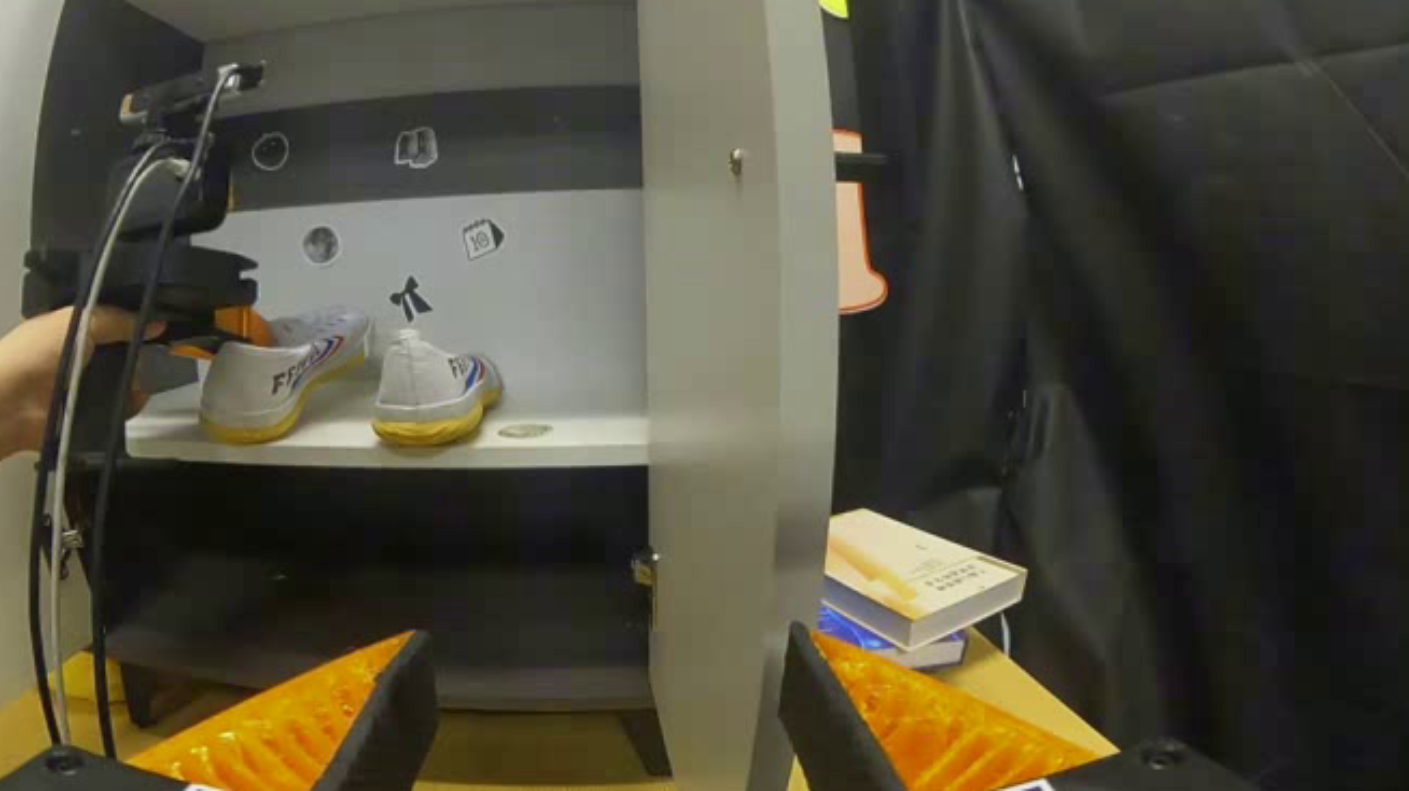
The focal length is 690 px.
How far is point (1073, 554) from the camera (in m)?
0.809
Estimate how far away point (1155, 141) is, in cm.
59.1
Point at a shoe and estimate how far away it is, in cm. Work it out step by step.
Location: (438, 389)
Edges: (381, 377), (481, 418)
Span in pixels = √((481 - 381)² + (418 - 377)²) = 108 px
True span ≈ 6.8 cm
Distance = focal length × true span / span in pixels = 690 × 6.8 / 108 = 43.4 cm
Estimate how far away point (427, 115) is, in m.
0.636
